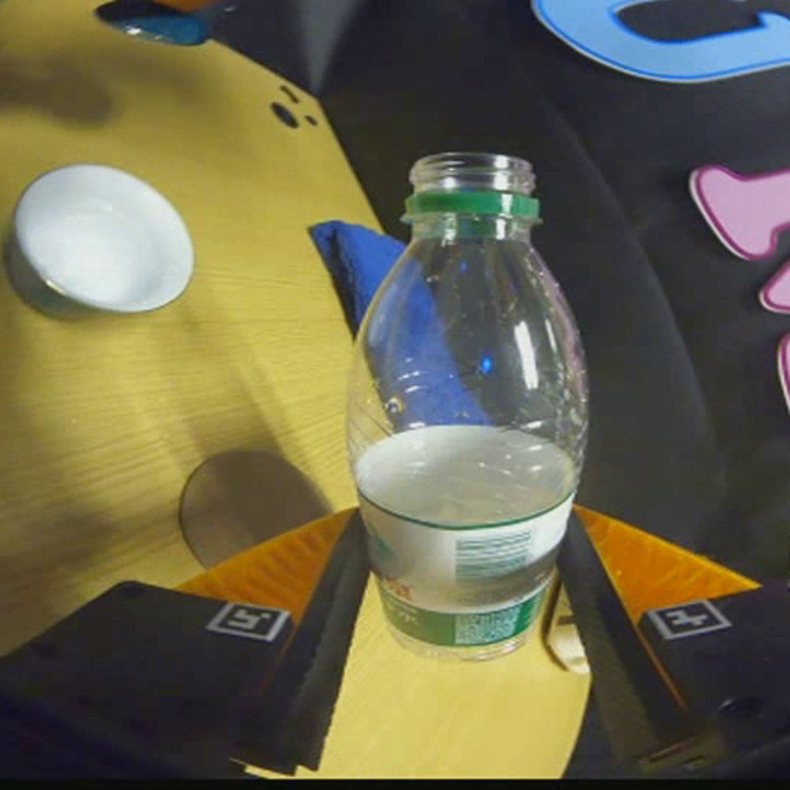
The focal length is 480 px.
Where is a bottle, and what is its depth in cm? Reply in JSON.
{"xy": [470, 405], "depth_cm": 10.1}
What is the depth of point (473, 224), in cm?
10.4
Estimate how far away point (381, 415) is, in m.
0.108
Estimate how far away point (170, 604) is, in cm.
7.4
